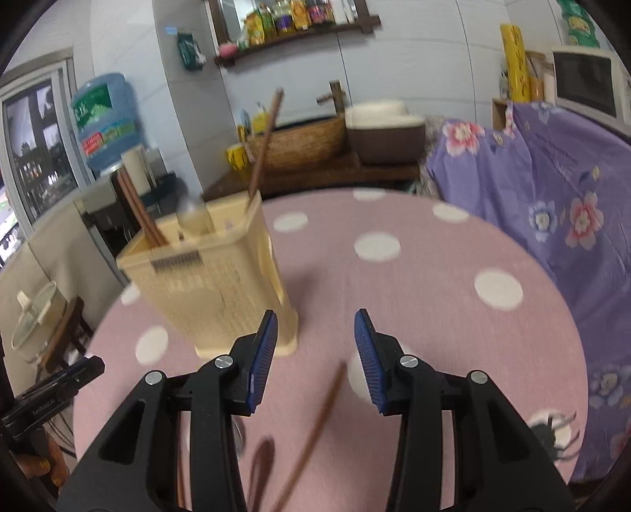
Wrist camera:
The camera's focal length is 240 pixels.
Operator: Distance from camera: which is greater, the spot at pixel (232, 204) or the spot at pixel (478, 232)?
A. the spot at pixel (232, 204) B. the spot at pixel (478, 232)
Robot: B. the spot at pixel (478, 232)
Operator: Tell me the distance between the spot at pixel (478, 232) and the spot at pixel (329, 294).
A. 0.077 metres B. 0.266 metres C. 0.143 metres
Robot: B. 0.266 metres
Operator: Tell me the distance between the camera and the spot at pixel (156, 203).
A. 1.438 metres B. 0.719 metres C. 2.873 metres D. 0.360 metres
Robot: B. 0.719 metres
